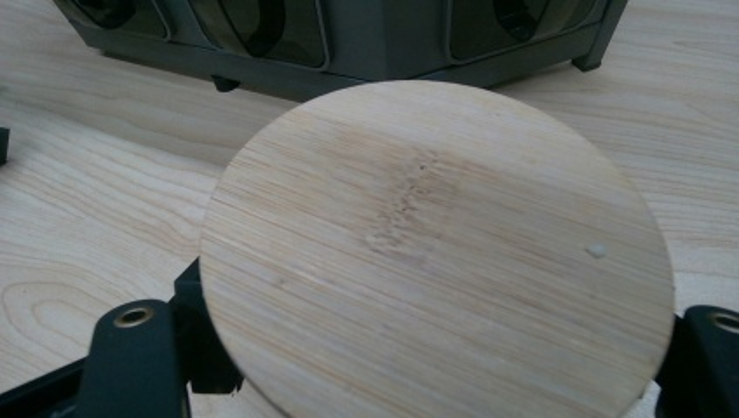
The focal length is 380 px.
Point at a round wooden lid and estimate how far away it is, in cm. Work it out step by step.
Position in the image: (438, 274)
Opposite edges: (203, 249), (664, 249)
Apparent size = 664 - 203 = 461 px
Physical size ≈ 8.8 cm
Distance from the camera = focal length * physical size / apparent size = 380 * 8.8 / 461 = 7.3 cm
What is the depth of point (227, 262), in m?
0.070
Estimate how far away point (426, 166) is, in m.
0.083
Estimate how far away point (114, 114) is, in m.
0.248
